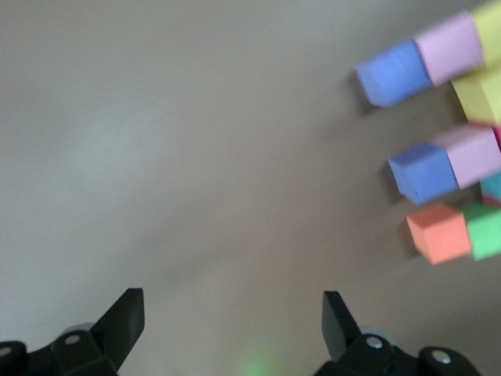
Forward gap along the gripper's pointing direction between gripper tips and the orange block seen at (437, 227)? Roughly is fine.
28 centimetres.
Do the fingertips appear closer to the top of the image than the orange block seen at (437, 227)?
Nope.
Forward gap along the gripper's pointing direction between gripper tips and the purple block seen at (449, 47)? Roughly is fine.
22 centimetres.
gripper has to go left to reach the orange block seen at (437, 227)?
Nope.
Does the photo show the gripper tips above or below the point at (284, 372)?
Above.
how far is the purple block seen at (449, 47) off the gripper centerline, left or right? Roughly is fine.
Right 25 centimetres.
